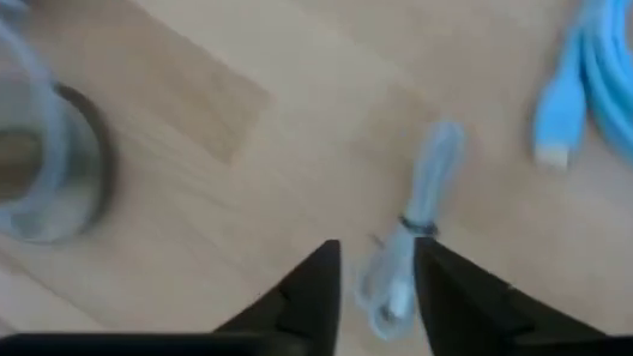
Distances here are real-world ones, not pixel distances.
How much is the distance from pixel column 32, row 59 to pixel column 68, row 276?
13.7 cm

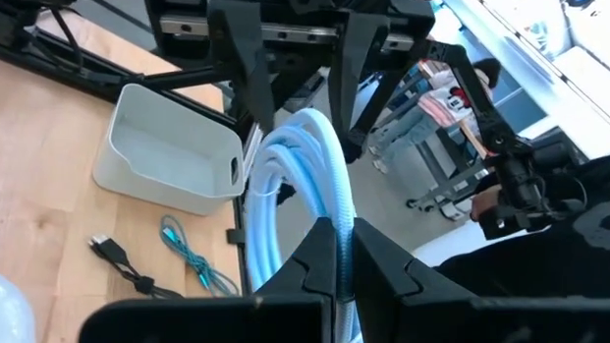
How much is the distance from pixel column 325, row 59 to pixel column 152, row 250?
34.6 cm

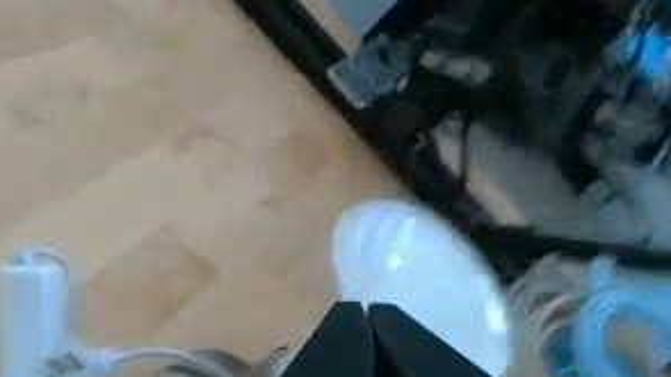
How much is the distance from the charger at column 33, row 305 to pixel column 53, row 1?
30.2 cm

